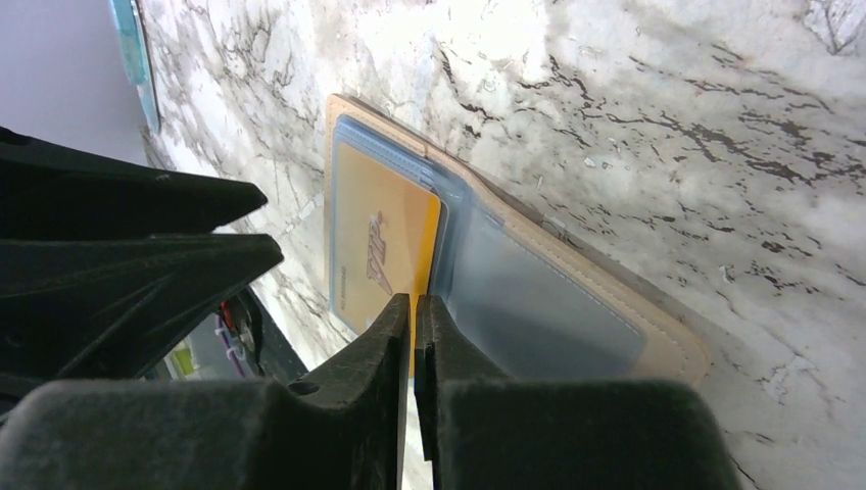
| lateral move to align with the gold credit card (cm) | 1.1 left |
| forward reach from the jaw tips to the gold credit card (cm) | 3.5 |
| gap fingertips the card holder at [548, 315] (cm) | 4.6 |
